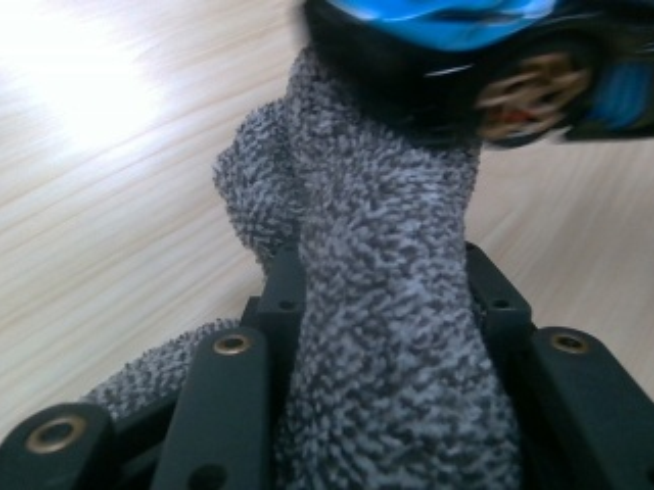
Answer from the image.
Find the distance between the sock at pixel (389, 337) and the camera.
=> 2.4 inches
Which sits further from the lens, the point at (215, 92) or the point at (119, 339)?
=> the point at (215, 92)
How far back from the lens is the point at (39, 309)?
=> 5.8 inches
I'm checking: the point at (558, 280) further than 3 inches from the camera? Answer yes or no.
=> yes
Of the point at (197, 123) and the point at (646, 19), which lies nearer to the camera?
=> the point at (646, 19)
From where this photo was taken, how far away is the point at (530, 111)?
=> 3.0 inches
